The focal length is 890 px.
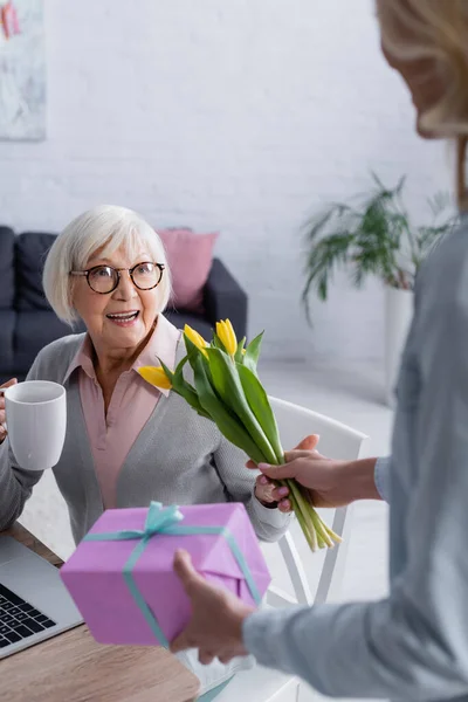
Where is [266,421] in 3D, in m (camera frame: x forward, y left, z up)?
(1.40, -0.05, -0.11)

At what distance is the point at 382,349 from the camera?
507 centimetres

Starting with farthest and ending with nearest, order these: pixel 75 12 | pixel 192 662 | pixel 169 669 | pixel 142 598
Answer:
pixel 75 12, pixel 192 662, pixel 169 669, pixel 142 598

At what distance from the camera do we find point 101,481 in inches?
69.7

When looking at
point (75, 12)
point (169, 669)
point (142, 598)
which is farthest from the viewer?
point (75, 12)

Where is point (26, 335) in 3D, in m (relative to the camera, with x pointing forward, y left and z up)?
(3.99, 0.93, 0.07)

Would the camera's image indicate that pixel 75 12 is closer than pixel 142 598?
No

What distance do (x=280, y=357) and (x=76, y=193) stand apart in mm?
1423

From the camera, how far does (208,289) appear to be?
13.9ft

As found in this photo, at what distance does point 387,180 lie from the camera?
485cm

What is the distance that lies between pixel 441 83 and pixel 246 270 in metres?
4.05

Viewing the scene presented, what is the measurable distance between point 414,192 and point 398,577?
4.31 metres

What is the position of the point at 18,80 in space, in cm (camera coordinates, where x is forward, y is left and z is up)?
(438, 106, 133)

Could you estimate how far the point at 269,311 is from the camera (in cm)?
493

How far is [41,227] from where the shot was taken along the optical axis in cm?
465

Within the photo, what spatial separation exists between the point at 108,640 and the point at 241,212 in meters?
3.82

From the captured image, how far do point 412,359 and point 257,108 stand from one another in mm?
4036

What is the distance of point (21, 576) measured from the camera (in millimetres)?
1457

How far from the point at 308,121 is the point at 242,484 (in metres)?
3.29

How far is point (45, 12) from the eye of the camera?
436 centimetres

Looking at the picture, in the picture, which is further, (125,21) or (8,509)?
(125,21)

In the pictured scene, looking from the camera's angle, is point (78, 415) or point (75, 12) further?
point (75, 12)

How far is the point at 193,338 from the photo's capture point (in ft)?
4.82
